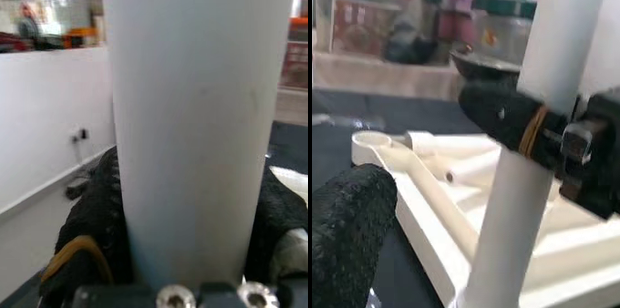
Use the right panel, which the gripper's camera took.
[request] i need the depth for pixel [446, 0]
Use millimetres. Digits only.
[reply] 1064
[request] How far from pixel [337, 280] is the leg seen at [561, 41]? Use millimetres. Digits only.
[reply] 154
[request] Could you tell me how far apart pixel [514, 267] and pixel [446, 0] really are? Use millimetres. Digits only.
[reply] 987
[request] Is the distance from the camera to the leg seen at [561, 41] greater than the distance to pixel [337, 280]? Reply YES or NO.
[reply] YES
